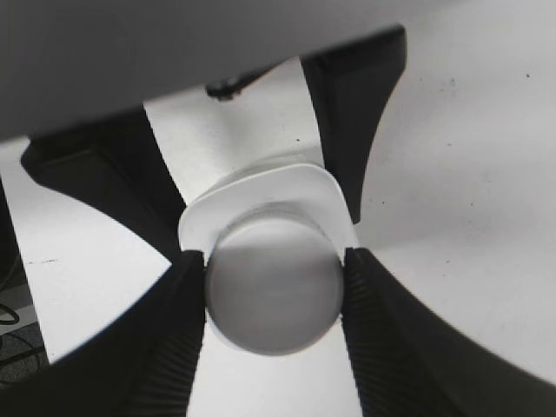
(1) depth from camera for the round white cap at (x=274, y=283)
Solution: ~0.118 m
